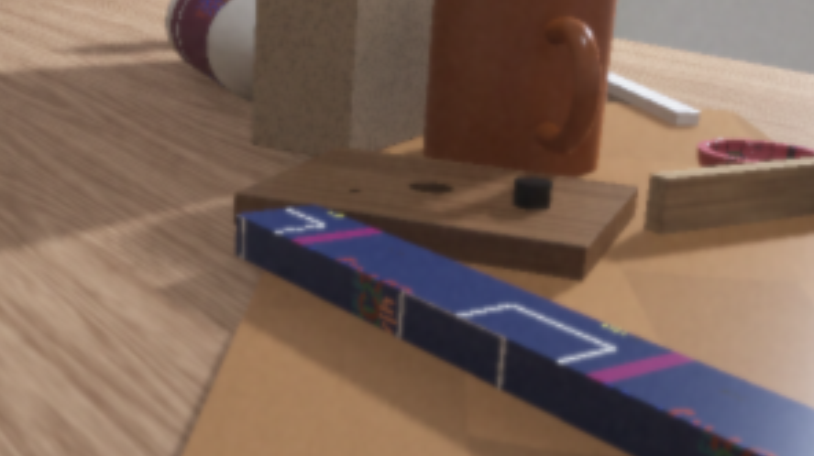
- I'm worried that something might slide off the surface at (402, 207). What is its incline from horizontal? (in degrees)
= 1
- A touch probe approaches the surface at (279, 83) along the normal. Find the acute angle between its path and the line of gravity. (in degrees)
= 90
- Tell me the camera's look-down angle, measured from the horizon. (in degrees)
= 15
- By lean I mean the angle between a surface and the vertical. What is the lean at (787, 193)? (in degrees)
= 0
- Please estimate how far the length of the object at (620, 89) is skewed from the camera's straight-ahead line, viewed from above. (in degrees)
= 13
